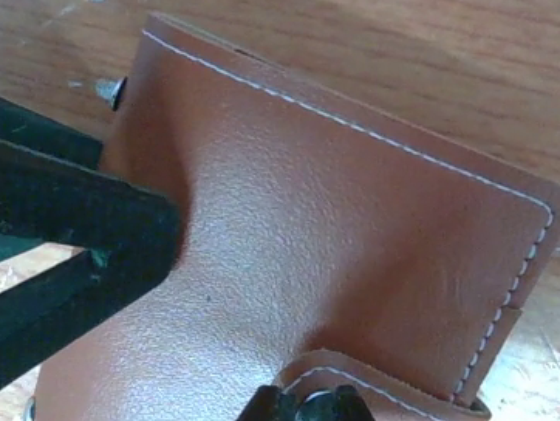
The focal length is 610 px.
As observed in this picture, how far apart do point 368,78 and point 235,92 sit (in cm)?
2.6

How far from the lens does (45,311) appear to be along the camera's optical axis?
9.1 centimetres

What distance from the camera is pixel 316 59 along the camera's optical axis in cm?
11.0

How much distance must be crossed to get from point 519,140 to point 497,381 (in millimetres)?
47

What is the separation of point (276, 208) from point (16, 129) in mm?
49

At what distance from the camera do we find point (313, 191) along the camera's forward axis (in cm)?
9.9

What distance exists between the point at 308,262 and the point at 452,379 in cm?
3.2

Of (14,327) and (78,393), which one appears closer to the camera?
(14,327)

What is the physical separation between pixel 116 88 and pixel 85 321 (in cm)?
4.9

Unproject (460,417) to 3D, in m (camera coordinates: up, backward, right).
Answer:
(-0.035, -0.103, 0.031)

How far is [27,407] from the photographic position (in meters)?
0.134

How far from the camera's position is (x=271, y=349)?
4.25 inches

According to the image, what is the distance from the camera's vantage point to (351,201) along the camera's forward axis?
0.323 feet

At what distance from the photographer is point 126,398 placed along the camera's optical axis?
0.384 ft

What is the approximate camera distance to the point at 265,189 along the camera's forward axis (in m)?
0.101

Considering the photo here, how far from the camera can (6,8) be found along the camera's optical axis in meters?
0.124

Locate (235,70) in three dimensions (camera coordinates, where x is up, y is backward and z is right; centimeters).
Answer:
(2.3, -9.8, -0.7)

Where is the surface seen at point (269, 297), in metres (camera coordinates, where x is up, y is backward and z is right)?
(-0.015, -0.106, -0.002)

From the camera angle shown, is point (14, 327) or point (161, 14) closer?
point (14, 327)

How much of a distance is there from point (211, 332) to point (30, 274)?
5.3 centimetres

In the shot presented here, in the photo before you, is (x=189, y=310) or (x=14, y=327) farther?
(x=189, y=310)
